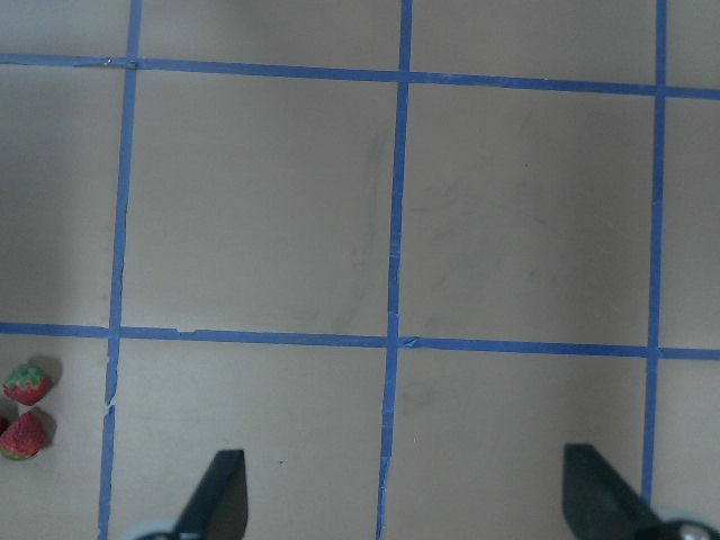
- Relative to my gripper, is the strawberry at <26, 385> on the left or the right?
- left
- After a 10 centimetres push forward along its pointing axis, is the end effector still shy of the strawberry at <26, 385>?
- yep
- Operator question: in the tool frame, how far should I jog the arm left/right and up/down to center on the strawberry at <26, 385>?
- left 28.9 centimetres and down 6.3 centimetres
